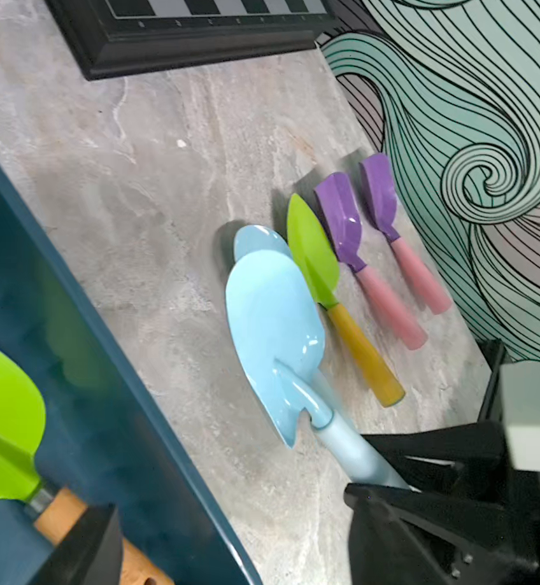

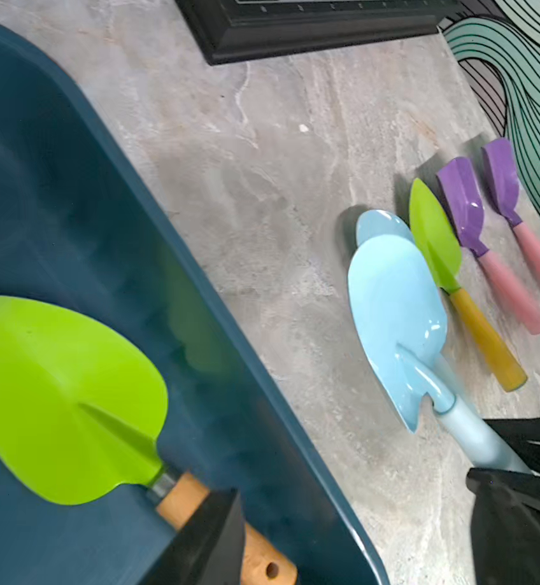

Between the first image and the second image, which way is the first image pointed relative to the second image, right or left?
Right

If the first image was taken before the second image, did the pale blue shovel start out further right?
No

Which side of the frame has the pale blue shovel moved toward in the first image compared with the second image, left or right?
Left

